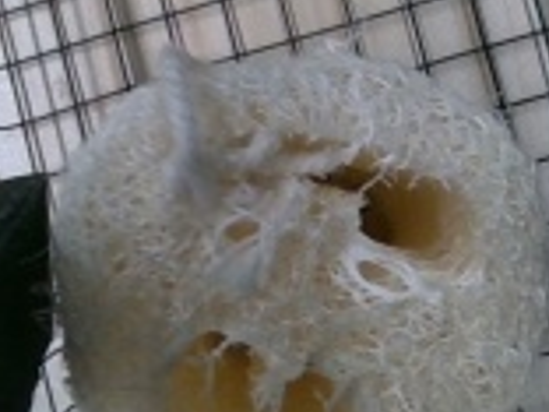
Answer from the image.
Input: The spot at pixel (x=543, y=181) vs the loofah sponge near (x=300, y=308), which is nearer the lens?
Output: the loofah sponge near (x=300, y=308)
